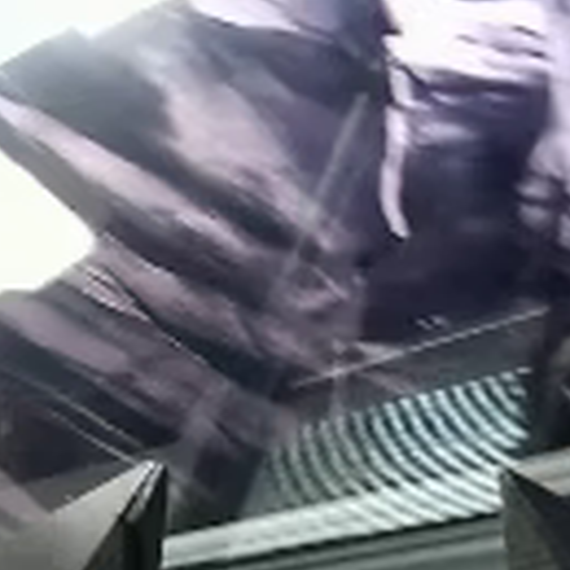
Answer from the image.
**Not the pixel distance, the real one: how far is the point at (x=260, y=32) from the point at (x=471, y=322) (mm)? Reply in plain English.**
Taking depth into account, the point at (x=260, y=32) and the point at (x=471, y=322) are 83 millimetres apart.

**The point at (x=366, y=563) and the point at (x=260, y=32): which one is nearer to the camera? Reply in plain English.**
Looking at the point at (x=366, y=563) and the point at (x=260, y=32), the camera sits closer to the point at (x=260, y=32).

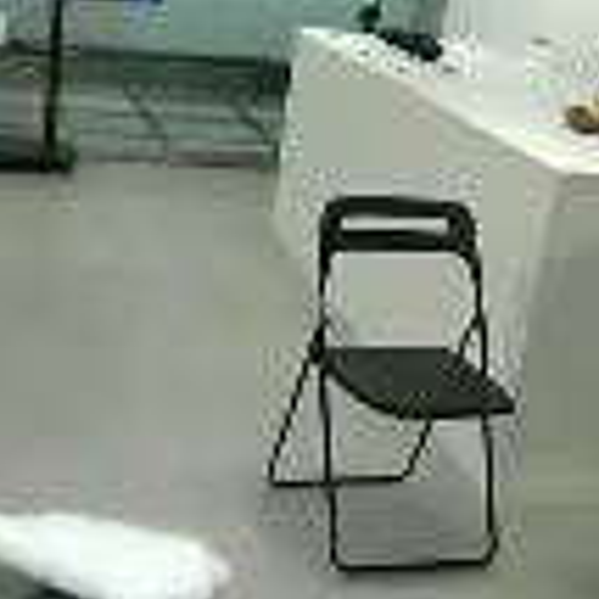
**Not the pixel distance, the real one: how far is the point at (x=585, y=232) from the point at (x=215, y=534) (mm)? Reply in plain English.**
Taking depth into account, the point at (x=585, y=232) and the point at (x=215, y=534) are 874 millimetres apart.

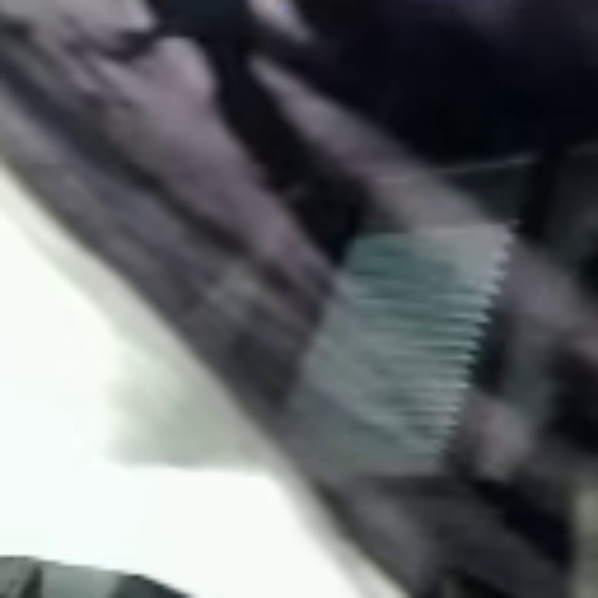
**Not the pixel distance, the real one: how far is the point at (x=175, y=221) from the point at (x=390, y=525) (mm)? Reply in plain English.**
Taking depth into account, the point at (x=175, y=221) and the point at (x=390, y=525) are 73 millimetres apart.

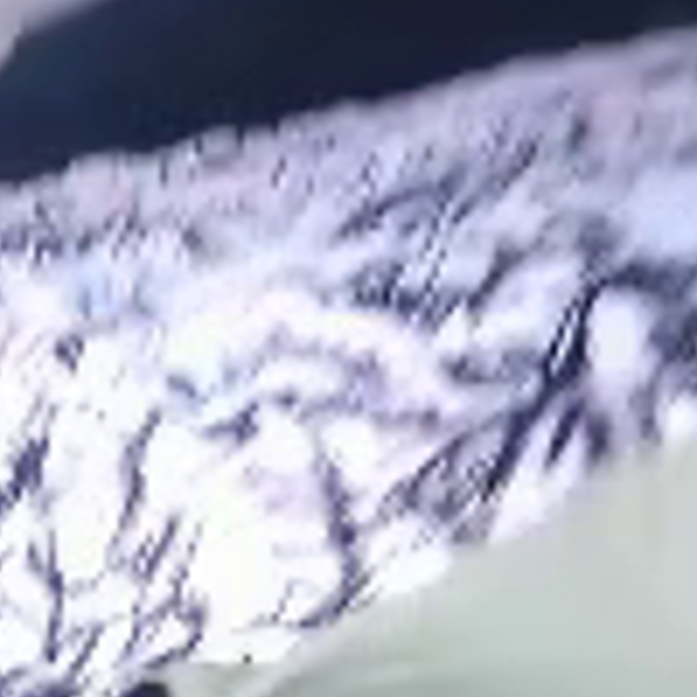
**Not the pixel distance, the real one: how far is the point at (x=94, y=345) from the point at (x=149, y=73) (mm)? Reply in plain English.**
Taking depth into account, the point at (x=94, y=345) and the point at (x=149, y=73) are 115 millimetres apart.

